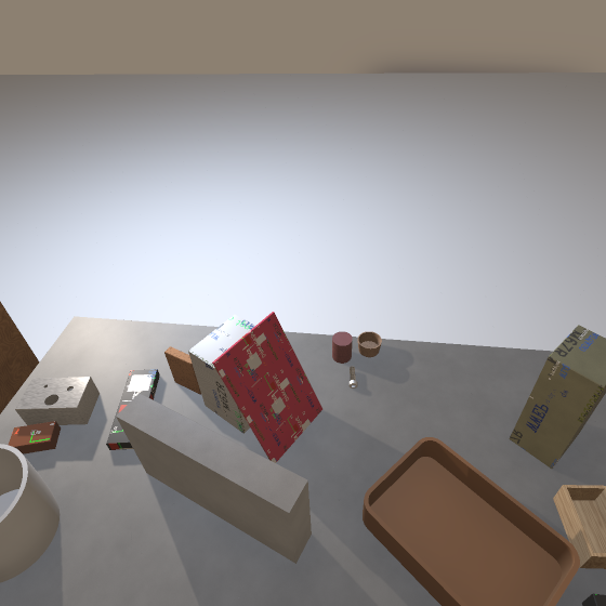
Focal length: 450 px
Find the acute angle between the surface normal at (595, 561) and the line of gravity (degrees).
89
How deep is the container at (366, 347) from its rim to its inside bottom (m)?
0.018
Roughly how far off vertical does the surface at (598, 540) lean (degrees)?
90
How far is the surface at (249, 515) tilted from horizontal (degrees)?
90
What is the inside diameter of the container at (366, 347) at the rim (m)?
0.033
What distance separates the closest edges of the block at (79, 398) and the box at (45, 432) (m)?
0.005
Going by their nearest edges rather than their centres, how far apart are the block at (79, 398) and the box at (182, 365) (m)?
0.108
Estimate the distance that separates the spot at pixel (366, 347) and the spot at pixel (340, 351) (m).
0.041
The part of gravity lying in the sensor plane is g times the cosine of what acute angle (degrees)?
41
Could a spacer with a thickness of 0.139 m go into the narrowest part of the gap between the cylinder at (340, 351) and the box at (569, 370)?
yes
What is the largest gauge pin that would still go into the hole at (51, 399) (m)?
0.018
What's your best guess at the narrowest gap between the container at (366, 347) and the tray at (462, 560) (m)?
0.167
